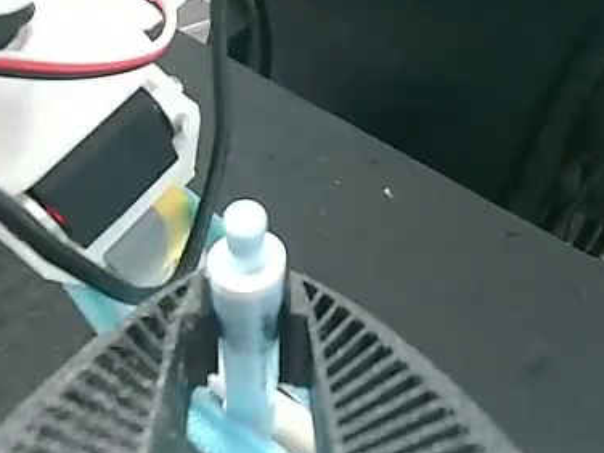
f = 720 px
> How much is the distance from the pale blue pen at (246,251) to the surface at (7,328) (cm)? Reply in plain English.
Roughly 29.4 cm.
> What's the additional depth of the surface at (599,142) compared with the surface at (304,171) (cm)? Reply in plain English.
Roughly 21.9 cm.
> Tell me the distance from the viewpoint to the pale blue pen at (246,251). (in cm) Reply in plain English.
11.9 cm.
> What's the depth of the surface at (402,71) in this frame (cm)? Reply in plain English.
Depth: 72.1 cm.
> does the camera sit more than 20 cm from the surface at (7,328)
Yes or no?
yes
